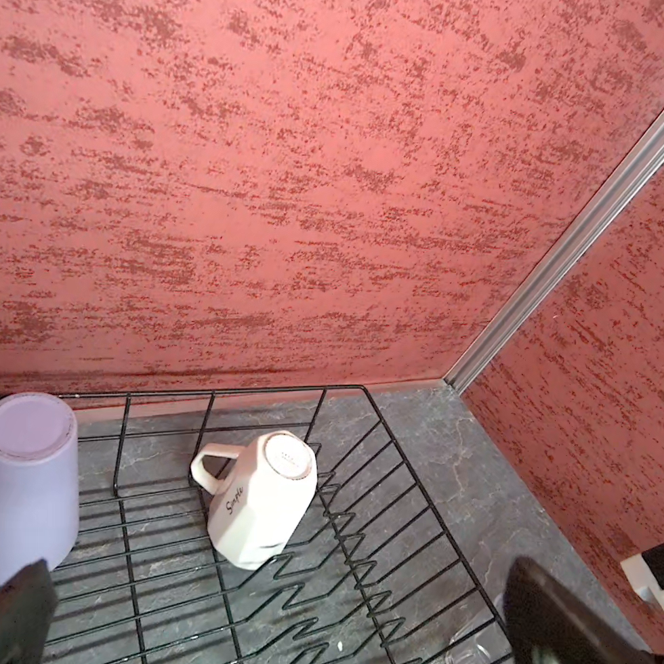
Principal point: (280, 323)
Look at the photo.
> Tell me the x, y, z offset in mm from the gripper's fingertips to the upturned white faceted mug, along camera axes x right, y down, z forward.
(-11, 87, 295)
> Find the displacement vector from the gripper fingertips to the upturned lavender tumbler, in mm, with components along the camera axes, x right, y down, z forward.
(-166, 47, 205)
